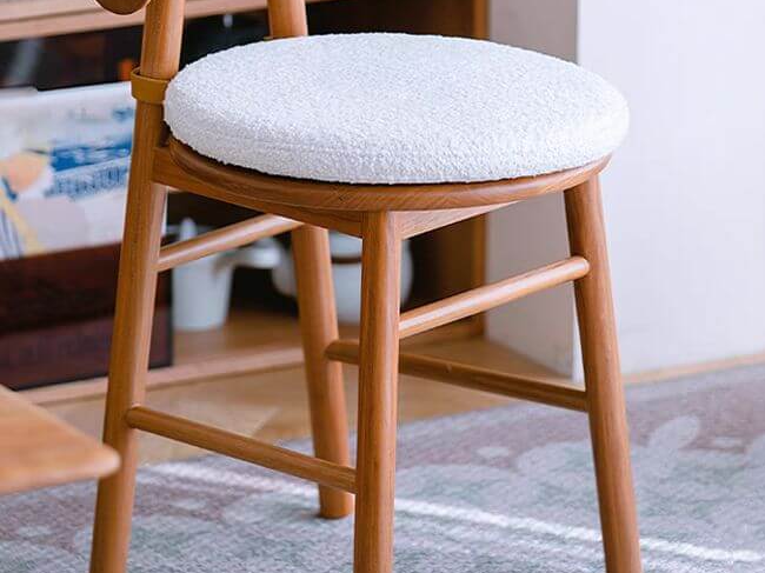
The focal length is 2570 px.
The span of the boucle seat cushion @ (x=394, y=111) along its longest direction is 1.3 feet.
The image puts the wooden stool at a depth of 7.3 feet.
